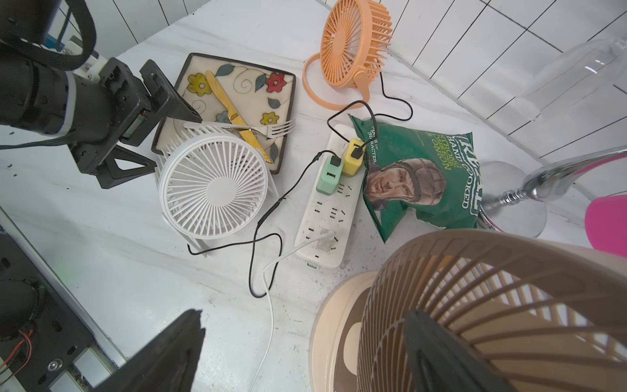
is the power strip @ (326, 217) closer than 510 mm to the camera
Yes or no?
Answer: yes
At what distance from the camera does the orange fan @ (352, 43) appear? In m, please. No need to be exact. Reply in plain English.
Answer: The distance between the lens and the orange fan @ (352, 43) is 0.38 m.
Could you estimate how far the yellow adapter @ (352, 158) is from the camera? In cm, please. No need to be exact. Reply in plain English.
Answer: The estimated depth of the yellow adapter @ (352, 158) from the camera is 33 cm.
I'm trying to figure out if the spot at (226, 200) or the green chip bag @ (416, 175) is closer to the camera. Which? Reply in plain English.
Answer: The spot at (226, 200) and the green chip bag @ (416, 175) differ in depth, and the closer of them is the spot at (226, 200).
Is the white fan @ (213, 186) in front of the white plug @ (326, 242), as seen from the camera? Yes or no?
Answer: yes
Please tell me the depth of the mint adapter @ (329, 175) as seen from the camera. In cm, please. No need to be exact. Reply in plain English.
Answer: Along the camera's viewing axis, the mint adapter @ (329, 175) is 31 cm out.
